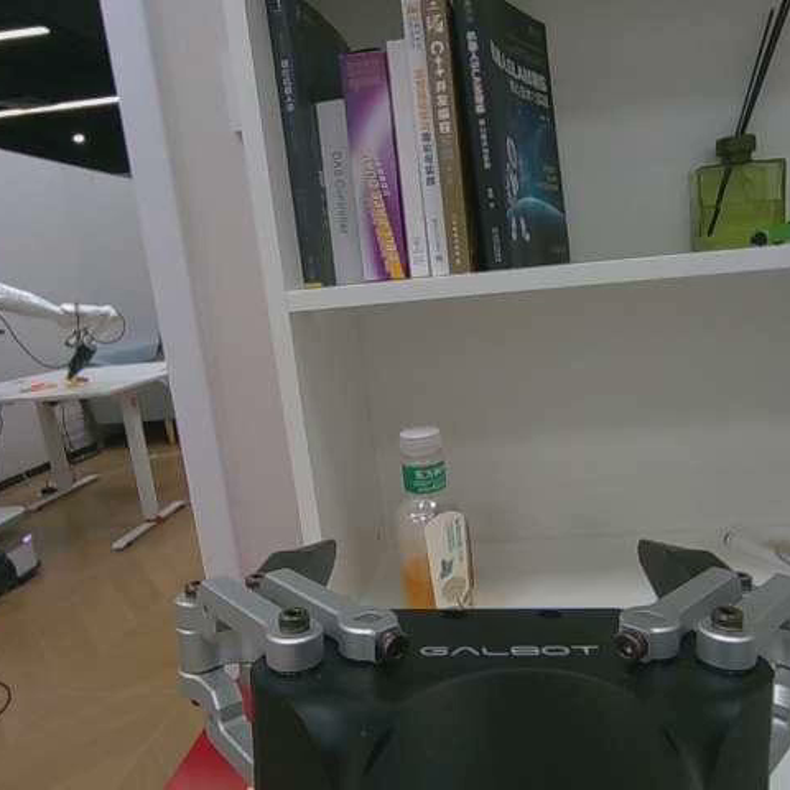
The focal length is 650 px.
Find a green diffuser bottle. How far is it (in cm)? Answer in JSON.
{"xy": [739, 193], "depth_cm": 69.3}
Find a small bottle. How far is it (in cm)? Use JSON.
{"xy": [425, 501], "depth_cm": 61.4}
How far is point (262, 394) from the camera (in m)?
0.84
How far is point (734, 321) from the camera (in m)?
0.76
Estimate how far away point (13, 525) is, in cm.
274.3
